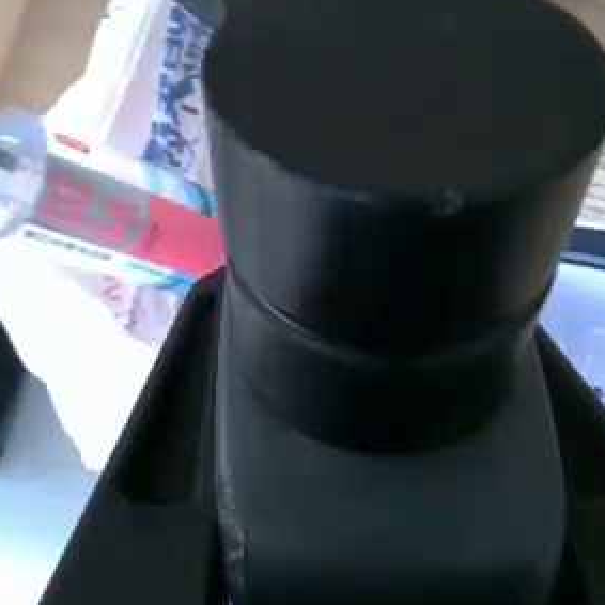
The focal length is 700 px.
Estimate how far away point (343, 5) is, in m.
0.066
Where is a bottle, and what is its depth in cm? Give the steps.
Location: (45, 193)
Edges: (34, 247), (70, 139)
Apparent size = sqrt((70 - 34)^2 + (247 - 139)^2) = 114 px
Real size ≈ 4.7 cm
Depth = focal length * real size / apparent size = 700 * 4.7 / 114 = 28.9 cm
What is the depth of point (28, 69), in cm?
65.6
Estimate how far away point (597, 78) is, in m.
0.060
